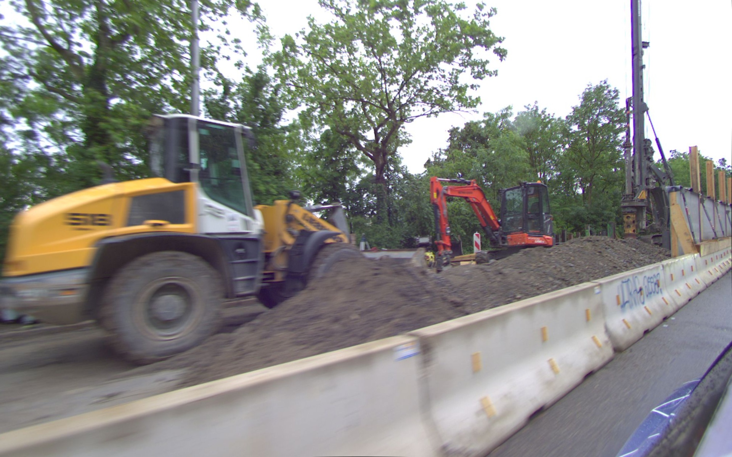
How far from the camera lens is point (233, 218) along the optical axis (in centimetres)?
533

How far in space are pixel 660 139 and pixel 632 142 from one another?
229 cm

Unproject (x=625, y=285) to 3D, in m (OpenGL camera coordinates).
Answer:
(3.57, -0.79, -5.10)

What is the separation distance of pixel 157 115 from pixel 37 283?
7.87ft

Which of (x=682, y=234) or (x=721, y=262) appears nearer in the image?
(x=682, y=234)

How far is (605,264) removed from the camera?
7.20 m

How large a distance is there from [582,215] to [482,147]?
1276 cm

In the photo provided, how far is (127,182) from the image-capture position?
4812mm

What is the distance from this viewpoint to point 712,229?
1382 cm

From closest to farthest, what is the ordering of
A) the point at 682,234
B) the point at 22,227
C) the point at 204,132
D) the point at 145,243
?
the point at 22,227
the point at 145,243
the point at 204,132
the point at 682,234

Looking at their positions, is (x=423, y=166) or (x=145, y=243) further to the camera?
(x=423, y=166)

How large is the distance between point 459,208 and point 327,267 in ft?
57.0

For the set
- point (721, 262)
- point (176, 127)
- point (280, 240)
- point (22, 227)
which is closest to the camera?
point (22, 227)

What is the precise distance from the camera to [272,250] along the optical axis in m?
6.31

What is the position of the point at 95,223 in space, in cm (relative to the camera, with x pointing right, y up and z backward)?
(-308, 1, -440)

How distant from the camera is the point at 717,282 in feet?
32.4

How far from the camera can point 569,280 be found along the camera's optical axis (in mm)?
5719

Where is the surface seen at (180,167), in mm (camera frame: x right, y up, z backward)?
(-2492, 747, -5214)

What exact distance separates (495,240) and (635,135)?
26.0 m

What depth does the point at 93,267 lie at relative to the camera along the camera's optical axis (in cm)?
432

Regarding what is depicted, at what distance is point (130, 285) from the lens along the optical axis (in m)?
4.18

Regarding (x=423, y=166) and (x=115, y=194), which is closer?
(x=115, y=194)

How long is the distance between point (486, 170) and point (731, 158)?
73.4 m
